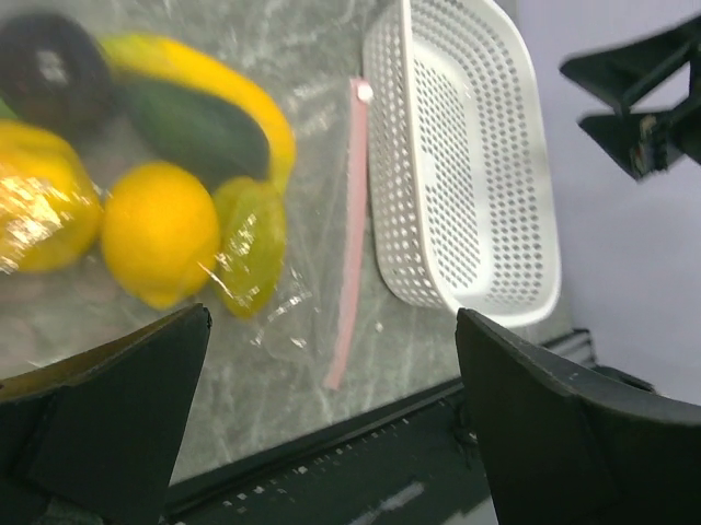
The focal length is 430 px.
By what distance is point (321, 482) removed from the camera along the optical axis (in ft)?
1.138

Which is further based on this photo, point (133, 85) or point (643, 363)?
point (643, 363)

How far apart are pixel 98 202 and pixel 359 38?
0.339 meters

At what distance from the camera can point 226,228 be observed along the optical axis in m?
0.261

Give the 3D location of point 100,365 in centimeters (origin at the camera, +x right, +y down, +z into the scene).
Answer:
(-5.2, 2.1, 8.9)

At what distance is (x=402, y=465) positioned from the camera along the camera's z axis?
405mm

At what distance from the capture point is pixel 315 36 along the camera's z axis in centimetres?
41.2

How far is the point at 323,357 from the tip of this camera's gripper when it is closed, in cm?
22.7

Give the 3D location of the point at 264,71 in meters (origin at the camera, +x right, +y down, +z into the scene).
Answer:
(-0.073, -0.167, 0.368)

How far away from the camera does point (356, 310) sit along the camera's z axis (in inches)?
15.25

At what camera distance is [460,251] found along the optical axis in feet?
1.666

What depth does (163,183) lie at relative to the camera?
0.239 m

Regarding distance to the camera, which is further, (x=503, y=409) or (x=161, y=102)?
(x=161, y=102)

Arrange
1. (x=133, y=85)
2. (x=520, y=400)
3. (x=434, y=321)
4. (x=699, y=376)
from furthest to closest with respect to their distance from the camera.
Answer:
1. (x=699, y=376)
2. (x=434, y=321)
3. (x=133, y=85)
4. (x=520, y=400)

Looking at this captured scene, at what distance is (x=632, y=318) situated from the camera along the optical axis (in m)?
0.675

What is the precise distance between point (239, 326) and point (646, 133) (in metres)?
0.344

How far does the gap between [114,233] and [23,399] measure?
0.596 ft

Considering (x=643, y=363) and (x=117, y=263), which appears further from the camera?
(x=643, y=363)

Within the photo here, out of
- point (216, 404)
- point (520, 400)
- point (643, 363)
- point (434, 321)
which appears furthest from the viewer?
point (643, 363)

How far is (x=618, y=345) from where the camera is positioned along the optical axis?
0.694 meters

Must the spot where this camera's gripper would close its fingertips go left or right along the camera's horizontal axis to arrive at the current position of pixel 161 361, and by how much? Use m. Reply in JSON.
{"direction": "left", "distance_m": 0.043}

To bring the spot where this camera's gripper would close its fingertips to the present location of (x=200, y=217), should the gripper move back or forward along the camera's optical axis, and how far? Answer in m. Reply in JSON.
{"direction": "forward", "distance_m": 0.099}

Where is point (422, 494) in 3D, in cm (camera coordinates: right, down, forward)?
(7.1, 22.4, 41.5)

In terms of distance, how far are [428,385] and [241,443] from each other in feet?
0.695

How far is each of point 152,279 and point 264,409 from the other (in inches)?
5.61

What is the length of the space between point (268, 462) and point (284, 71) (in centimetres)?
32.8

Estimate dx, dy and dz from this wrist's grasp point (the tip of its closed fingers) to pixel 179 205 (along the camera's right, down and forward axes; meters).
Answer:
(-0.089, -0.051, 0.088)
